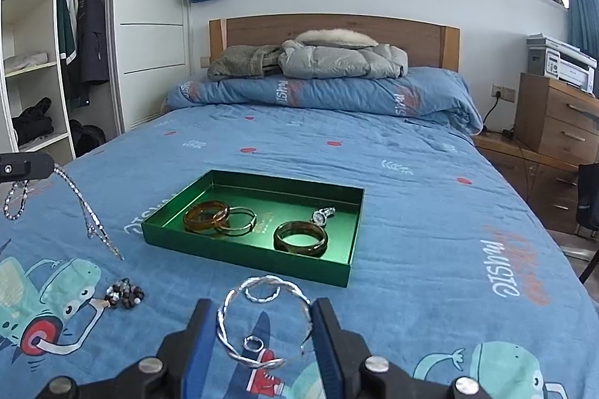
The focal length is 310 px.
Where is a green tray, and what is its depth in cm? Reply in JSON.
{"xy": [278, 200], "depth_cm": 55.0}
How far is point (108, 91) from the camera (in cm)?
146.2
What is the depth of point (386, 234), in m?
0.45
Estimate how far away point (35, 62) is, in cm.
100.6
